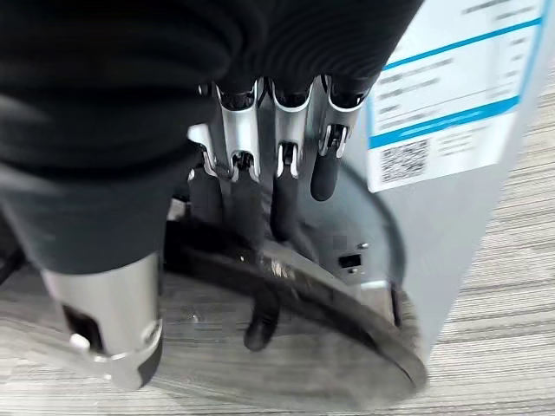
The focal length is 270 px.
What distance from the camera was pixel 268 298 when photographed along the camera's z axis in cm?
14.3

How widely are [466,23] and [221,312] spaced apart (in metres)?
0.164

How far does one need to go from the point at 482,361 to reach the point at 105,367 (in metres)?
0.602

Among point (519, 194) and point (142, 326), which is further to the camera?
point (519, 194)

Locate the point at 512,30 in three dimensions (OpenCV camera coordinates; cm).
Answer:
(9.0, -6.9, 9.8)

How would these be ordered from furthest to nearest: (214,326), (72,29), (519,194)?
(519,194), (214,326), (72,29)

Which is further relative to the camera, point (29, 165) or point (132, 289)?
point (132, 289)

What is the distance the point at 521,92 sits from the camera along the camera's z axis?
0.114 meters

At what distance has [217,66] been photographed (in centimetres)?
5.9

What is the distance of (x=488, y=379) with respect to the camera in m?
0.447

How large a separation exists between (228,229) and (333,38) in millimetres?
95

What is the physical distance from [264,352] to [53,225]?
6.57 inches

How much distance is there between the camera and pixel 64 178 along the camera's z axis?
52 millimetres

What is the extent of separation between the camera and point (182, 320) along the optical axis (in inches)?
6.33

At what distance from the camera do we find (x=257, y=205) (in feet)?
0.456

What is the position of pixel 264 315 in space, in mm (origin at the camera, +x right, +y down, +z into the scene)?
(0, 55, 154)

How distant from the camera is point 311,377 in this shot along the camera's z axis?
8.63 inches

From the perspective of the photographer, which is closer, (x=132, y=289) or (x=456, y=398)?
(x=132, y=289)

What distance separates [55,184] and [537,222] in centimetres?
81.1

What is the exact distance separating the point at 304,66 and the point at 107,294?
3.12 inches

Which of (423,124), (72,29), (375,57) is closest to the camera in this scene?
(72,29)

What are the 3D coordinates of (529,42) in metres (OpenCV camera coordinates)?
(0.100, -0.066, 0.100)

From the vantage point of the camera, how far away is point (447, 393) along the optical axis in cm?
45.2
